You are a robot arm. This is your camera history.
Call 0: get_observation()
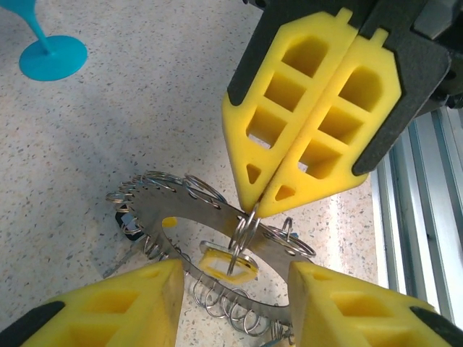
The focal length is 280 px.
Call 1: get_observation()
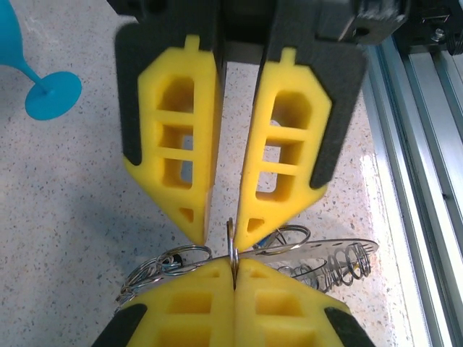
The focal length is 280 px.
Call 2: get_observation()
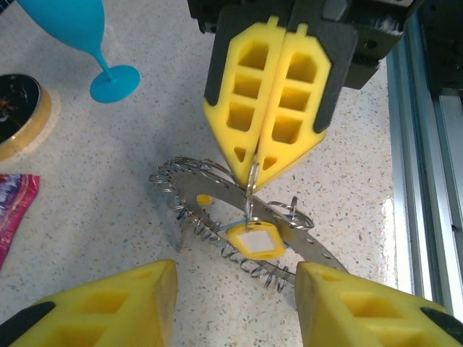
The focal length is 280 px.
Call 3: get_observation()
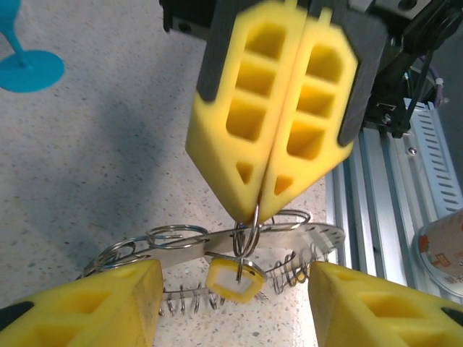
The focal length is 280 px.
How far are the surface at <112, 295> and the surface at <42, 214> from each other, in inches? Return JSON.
{"answer_in": 9.1}
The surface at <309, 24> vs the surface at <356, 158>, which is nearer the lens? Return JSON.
{"answer": "surface at <309, 24>"}
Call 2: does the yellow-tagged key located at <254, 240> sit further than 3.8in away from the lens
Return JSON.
{"answer": true}
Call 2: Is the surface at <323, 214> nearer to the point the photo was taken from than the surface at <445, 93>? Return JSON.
{"answer": true}
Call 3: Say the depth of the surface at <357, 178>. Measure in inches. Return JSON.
{"answer_in": 12.5}
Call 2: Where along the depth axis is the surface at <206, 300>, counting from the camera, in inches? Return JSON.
{"answer_in": 9.7}
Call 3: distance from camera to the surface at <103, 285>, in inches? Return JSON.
{"answer_in": 2.9}
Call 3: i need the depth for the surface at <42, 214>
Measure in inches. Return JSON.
{"answer_in": 9.9}
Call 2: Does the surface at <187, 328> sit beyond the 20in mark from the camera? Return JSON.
{"answer": false}
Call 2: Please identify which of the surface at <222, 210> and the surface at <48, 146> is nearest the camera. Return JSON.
{"answer": "surface at <222, 210>"}
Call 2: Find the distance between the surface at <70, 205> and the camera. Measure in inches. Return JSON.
{"answer_in": 12.4}
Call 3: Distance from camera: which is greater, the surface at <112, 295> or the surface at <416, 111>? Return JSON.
{"answer": "surface at <416, 111>"}
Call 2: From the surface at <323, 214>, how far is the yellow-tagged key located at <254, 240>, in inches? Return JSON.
{"answer_in": 6.3}
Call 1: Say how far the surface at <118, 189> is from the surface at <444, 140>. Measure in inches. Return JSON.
{"answer_in": 12.4}
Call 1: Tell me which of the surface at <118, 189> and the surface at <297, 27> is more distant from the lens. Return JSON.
{"answer": "surface at <118, 189>"}
